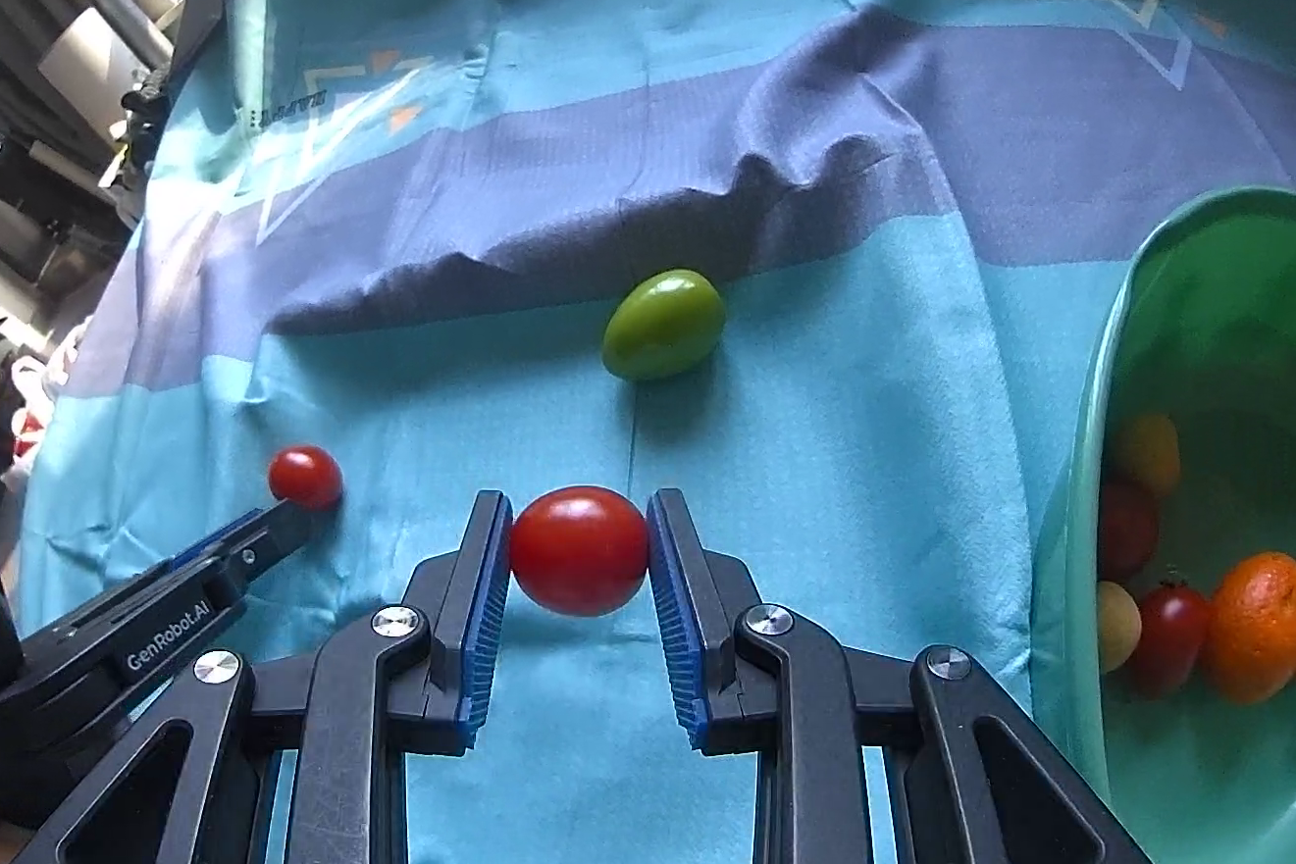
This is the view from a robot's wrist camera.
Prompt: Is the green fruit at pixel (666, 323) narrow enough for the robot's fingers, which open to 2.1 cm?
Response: no

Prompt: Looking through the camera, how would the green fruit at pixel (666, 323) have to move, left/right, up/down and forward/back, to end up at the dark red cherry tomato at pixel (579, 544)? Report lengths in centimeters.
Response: 2.8 cm left, then 4.4 cm down, then 9.1 cm back

